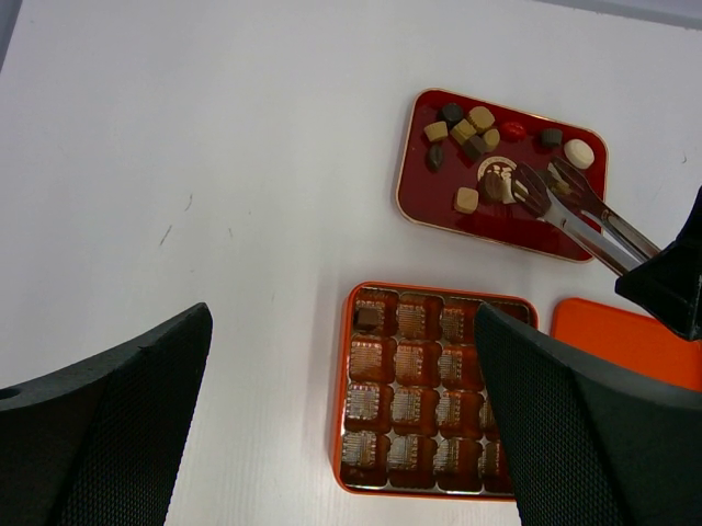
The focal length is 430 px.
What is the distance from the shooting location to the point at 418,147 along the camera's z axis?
0.488 metres

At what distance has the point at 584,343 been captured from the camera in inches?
18.24

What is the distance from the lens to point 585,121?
0.525m

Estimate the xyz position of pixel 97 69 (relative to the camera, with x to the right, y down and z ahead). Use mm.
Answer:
(-277, -214, 463)

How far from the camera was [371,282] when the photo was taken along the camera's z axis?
396 millimetres

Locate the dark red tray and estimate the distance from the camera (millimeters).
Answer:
(422, 208), 474 millimeters

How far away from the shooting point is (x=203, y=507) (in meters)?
0.390

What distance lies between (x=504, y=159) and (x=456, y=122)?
0.070 meters

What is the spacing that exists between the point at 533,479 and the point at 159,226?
420 mm

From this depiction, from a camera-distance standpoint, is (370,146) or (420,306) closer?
(420,306)

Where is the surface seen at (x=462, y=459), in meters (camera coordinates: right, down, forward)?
(0.105, 0.184, 0.406)

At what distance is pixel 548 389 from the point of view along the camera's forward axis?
3.75 inches

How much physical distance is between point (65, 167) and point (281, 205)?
0.733 feet

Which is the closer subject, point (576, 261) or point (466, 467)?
point (466, 467)

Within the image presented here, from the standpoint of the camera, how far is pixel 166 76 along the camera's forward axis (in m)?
0.471

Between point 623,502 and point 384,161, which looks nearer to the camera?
point 623,502

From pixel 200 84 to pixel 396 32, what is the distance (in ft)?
0.795

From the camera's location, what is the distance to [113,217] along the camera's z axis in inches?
17.03

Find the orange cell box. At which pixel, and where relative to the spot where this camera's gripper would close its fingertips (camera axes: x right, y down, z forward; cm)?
(432, 406), offset (8.2, 11.9, 27.0)
